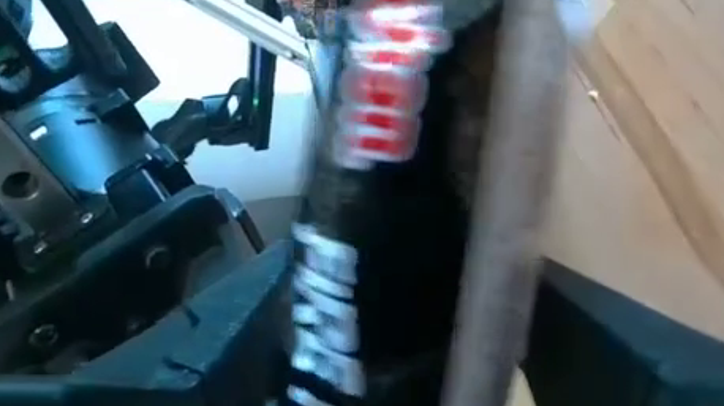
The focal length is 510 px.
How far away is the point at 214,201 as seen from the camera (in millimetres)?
118

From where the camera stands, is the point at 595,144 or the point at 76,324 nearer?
the point at 76,324

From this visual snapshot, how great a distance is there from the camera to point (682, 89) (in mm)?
116

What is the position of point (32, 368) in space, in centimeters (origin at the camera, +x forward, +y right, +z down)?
(10.9, -7.1, 3.5)

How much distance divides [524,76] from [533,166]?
0.046 feet

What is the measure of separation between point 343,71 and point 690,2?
8.3cm

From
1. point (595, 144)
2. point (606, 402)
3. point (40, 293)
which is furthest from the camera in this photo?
point (595, 144)

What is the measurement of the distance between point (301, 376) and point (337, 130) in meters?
0.042

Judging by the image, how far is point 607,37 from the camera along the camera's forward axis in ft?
0.437

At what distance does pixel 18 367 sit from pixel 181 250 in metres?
0.040

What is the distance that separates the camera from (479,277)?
0.083 m

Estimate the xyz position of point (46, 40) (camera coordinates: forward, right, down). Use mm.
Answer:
(105, -67, -35)

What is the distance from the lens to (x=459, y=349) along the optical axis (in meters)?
0.087

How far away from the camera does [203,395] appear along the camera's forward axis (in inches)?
2.40

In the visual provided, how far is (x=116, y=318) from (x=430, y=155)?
81mm

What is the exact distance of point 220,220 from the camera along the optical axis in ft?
0.393

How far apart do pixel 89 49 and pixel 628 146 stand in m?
0.131

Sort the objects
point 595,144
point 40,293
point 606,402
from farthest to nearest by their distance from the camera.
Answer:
1. point 595,144
2. point 40,293
3. point 606,402

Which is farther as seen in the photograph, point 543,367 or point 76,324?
point 76,324

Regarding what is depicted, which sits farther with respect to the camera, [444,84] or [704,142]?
[704,142]

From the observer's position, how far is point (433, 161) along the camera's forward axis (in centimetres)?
8.2

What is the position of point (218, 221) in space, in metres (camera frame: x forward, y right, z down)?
(0.120, -0.034, 0.004)

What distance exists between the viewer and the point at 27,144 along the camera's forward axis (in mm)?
97
